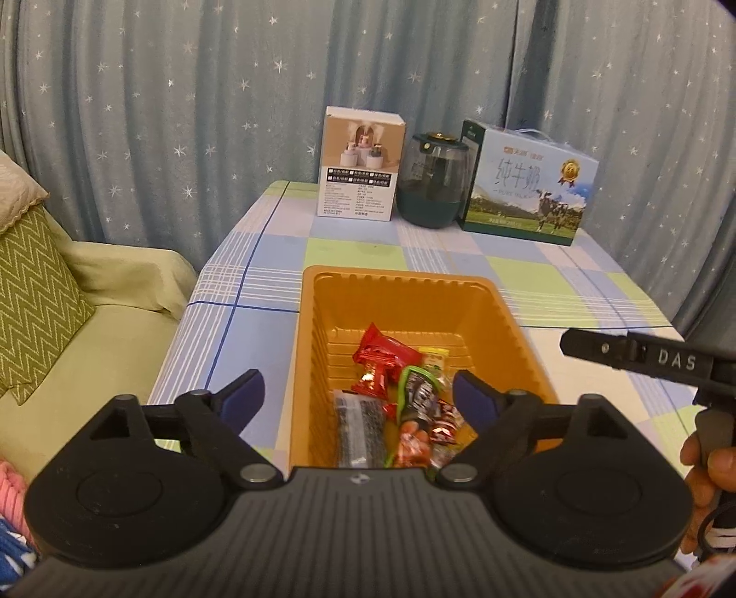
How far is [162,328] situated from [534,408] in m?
0.897

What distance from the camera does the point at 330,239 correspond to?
0.544 meters

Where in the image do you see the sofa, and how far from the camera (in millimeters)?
(106, 322), 753 millimeters

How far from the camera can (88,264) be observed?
2.430ft

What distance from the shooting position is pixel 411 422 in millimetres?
255

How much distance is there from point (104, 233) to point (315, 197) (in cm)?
73.6

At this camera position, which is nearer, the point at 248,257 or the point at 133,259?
the point at 248,257

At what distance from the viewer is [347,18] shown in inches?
22.64

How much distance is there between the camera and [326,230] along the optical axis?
0.566 metres

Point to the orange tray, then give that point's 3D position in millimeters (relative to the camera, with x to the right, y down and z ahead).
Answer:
(400, 288), at (45, -3, 370)

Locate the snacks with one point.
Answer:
(400, 405)

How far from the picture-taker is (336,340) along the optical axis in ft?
1.207

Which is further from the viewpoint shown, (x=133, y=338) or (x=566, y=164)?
(x=133, y=338)

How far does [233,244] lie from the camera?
1.632ft

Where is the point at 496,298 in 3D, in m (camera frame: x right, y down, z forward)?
(0.151, 0.009, 0.360)

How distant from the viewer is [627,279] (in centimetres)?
58.1

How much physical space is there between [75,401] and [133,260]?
392mm

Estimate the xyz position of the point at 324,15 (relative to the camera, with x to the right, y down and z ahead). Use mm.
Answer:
(-75, -593, 561)

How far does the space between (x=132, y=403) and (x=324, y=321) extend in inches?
11.29

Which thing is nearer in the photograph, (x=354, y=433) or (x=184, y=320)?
(x=354, y=433)
